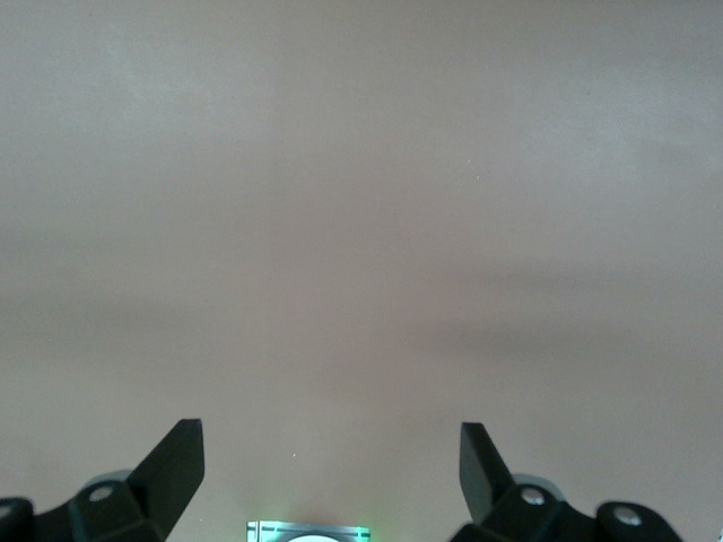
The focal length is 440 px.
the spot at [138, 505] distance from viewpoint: 11.2 cm
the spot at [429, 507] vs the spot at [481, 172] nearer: the spot at [481, 172]
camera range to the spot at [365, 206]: 56.1 cm
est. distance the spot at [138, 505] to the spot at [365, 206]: 47.6 cm
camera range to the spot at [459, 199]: 56.0 cm
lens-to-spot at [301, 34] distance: 51.0 cm
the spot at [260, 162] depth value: 54.6 cm
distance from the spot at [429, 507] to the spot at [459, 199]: 47.3 cm
